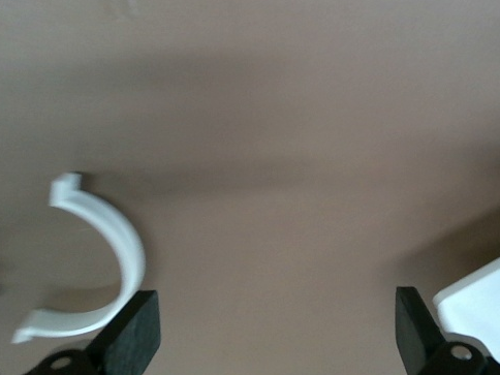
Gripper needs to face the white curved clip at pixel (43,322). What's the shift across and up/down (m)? 0.266 m left; 0.146 m down.
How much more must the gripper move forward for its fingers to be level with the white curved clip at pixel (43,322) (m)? 0.242 m.
